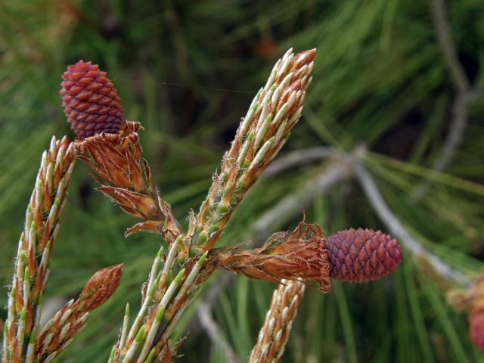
I'm wondering how far the reddish pine cone @ (90, 100) is from the out-of-focus branch @ (400, 228). Roughly is fine.
~16 cm.
I need to know: is the young cone on stem @ (314, 256) over 24 cm from the camera? True or false?
False.
How much distance separates the camera from the reddish pine cone @ (90, 100)? Roughly is fine.
~17 cm.
Camera distance of the out-of-focus branch @ (400, 228)? Roughly is fine.
~30 cm.
